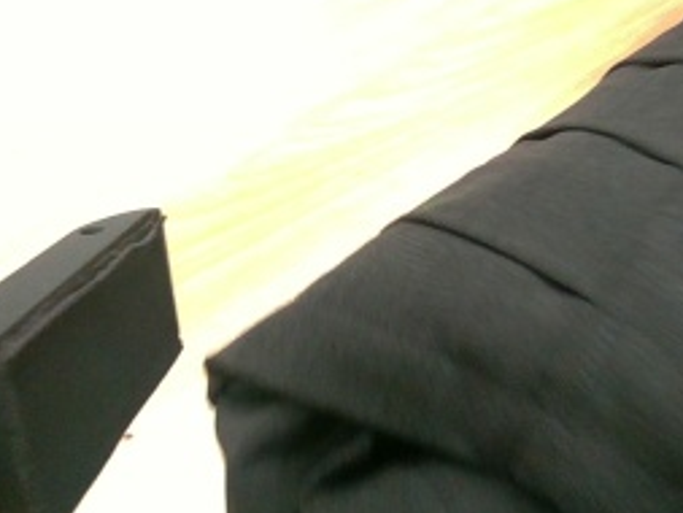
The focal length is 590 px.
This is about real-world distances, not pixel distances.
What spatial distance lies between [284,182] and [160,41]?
0.099 meters

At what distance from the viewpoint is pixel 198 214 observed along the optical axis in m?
0.221

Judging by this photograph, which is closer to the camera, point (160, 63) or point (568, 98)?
point (568, 98)

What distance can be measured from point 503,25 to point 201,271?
0.571ft

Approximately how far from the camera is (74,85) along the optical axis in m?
0.258

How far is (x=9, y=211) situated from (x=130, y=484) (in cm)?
11.3

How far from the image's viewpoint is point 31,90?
10.14 inches

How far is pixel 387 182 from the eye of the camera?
22.3 centimetres

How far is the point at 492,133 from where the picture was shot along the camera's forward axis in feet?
0.759

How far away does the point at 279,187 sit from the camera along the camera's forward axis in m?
0.225

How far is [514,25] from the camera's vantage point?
0.261 metres

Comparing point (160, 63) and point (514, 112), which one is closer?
point (514, 112)

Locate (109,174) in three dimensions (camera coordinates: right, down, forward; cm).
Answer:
(-8.7, -3.1, 23.3)

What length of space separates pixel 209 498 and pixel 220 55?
181mm

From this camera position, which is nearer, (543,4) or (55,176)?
(55,176)

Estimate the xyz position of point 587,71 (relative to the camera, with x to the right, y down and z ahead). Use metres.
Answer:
(0.108, -0.081, 0.245)

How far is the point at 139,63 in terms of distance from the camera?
0.860 ft
